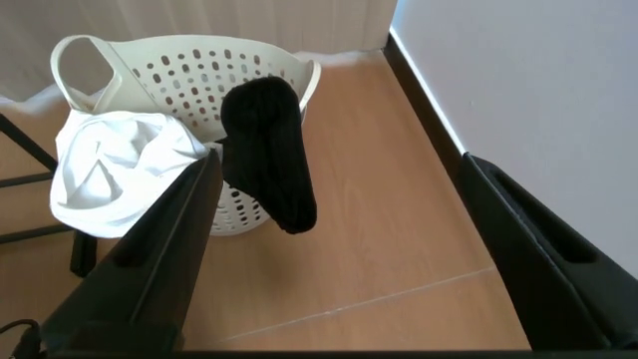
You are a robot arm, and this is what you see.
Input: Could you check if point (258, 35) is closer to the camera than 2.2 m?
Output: yes
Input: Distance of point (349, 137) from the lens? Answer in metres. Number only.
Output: 0.991
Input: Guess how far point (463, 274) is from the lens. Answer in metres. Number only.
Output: 0.784
